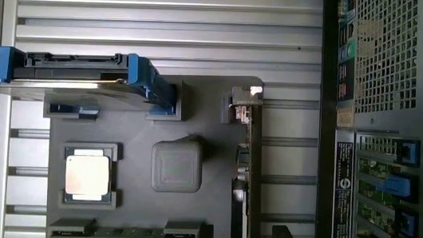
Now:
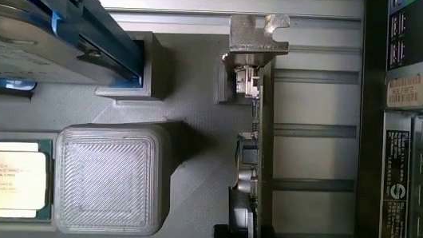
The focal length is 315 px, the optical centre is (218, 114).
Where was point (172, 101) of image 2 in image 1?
[192, 121]
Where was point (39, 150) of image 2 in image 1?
[103, 155]
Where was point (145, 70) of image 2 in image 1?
[177, 103]
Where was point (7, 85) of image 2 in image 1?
[80, 110]
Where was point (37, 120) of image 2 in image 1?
[100, 134]
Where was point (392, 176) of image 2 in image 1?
[341, 172]
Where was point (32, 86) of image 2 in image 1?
[97, 111]
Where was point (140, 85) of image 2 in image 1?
[173, 113]
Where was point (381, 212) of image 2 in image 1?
[334, 198]
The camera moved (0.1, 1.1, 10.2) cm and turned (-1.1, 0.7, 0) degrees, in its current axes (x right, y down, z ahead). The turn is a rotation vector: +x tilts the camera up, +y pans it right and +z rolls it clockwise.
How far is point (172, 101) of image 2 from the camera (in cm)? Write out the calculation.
Same point in image 1: (192, 121)
Lens distortion: small
Without the rotation = (192, 121) rotated by (1.1, -0.7, 0) degrees = (188, 115)
Disparity in x = 188 - 172 = 16 px
Pixels from centre = 188 - 218 = -30 px
Depth = (focal length * move right - pixels from centre * move ahead) / disparity = (315 * 0.1 - (-30) * 10.2) / 16 = (31.5 - (-306)) / 16 = 337.5 / 16 = 21.1 cm
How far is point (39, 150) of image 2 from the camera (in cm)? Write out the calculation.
Same point in image 1: (103, 155)
Lens distortion: small
Without the rotation = (103, 155) rotated by (1.1, -0.7, 0) degrees = (99, 149)
Disparity in x = 99 - 39 = 60 px
Pixels from centre = 99 - 218 = -119 px
Depth = (focal length * move right - pixels from centre * move ahead) / disparity = (315 * 0.1 - (-119) * 10.2) / 60 = (31.5 - (-1213.8)) / 60 = 1245.3 / 60 = 20.8 cm
